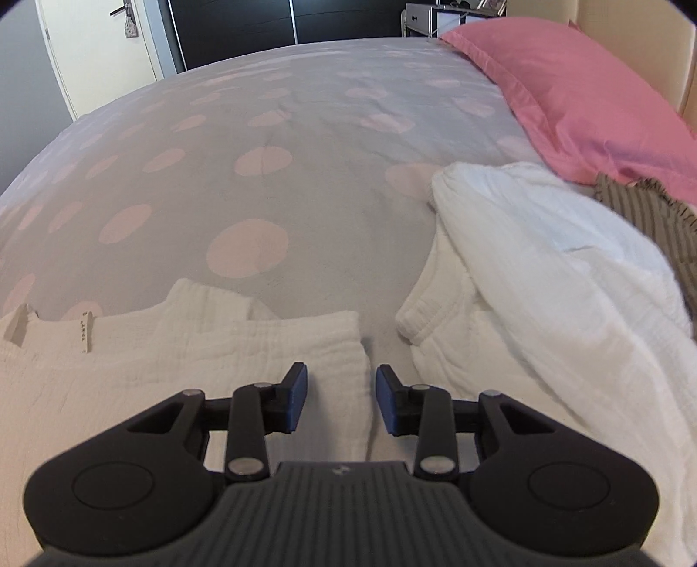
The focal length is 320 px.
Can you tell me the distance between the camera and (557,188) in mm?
225

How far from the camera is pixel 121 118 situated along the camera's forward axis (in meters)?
0.641

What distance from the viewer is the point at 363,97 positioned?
18.50 inches

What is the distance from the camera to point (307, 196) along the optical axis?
0.299 meters

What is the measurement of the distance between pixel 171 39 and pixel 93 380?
229.1cm

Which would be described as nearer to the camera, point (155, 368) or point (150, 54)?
point (155, 368)

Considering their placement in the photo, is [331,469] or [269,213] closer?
[331,469]

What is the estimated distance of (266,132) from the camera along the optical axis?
16.09 inches

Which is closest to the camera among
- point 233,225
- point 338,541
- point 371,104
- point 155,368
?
point 338,541

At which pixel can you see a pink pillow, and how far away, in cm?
(587,96), 32.0 cm

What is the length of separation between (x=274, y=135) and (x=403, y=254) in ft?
0.909

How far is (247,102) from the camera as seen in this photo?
515mm

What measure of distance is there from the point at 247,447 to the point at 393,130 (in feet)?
1.347

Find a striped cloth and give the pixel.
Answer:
[654,204]

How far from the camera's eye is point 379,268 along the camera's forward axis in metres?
0.236

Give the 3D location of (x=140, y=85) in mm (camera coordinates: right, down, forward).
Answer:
(-1395, -1441, 1572)

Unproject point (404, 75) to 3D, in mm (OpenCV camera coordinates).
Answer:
(128, -456, 561)

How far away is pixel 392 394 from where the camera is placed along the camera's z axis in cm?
10.2

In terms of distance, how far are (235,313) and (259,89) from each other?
1.870ft
